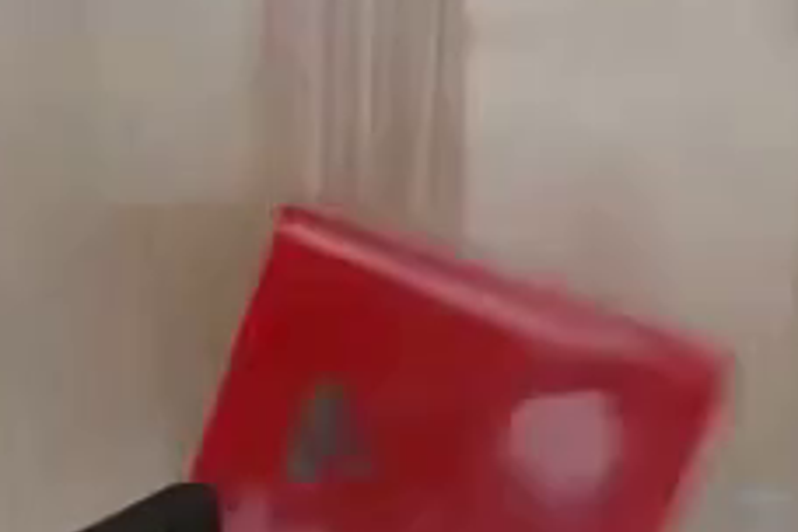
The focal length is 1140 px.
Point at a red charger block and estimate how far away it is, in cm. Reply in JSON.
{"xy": [460, 421], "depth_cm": 12.9}
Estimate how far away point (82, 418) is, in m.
0.147
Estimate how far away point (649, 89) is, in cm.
14.9
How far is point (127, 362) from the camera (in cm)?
14.6
